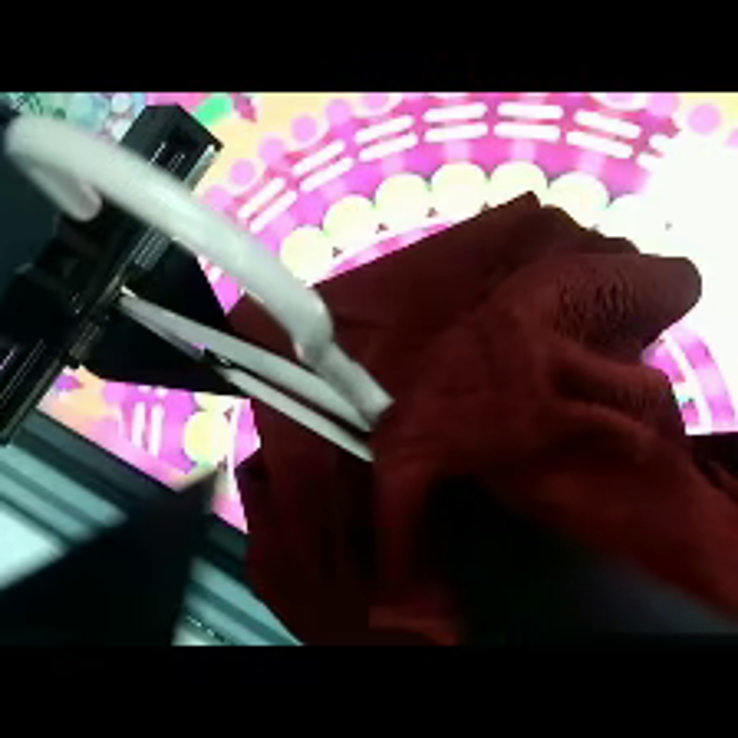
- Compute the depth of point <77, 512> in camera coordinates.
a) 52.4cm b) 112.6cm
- a
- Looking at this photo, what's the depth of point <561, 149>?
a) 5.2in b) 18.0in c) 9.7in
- b
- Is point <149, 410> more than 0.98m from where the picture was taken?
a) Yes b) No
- b
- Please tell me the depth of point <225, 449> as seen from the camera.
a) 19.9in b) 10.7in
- a
